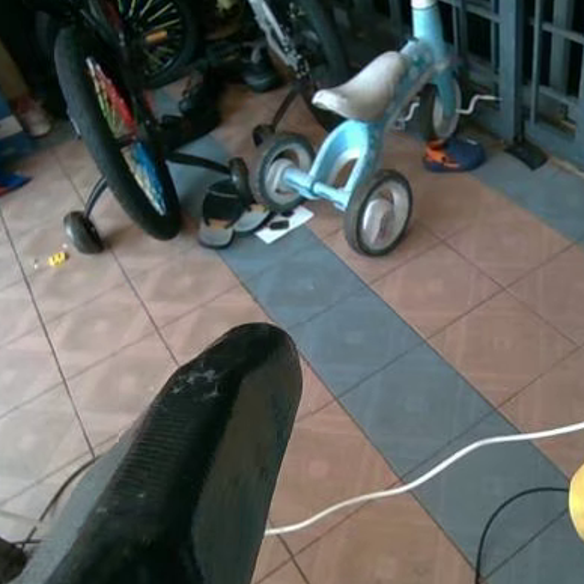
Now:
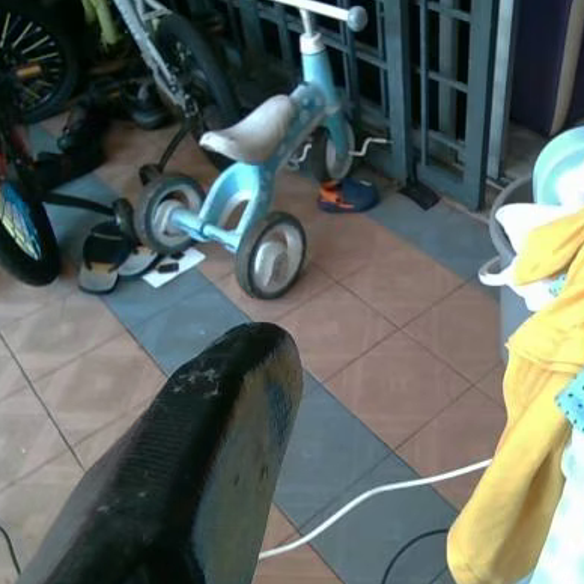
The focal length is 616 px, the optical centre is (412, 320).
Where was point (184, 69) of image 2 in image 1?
[295, 30]
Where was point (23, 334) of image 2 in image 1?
[150, 285]
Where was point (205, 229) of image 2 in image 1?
[315, 187]
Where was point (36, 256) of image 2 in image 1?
[162, 212]
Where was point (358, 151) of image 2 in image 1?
[465, 109]
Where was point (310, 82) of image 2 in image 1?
[420, 37]
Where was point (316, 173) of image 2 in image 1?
[423, 132]
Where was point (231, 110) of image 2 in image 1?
[341, 68]
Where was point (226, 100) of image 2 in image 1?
[337, 58]
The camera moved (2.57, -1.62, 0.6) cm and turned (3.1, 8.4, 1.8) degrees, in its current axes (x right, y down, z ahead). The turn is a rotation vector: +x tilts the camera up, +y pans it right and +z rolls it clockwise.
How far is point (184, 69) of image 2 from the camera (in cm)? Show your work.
Same point in image 1: (295, 30)
Lens distortion: small
With the camera's turn undone = (295, 30) rotated by (-3.1, -8.4, -1.8) degrees = (193, 64)
Disparity in x = 193 - 184 = 9 px, too small to triangulate
Depth ≈ 145.6 cm
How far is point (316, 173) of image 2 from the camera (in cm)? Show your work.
Same point in image 1: (423, 132)
Lens distortion: small
With the camera's turn undone = (423, 132) rotated by (-3.1, -8.4, -1.8) degrees = (327, 168)
Disparity in x = 327 - 316 = 11 px
Pixels from centre = 327 - 412 = -85 px
Depth = (focal length · move right - pixels from centre · move ahead) / disparity = (616 · 2.57 - (-85) · 0.6) / 11 = (1583.12 - (-51)) / 11 = 1634.12 / 11 = 148.6 cm
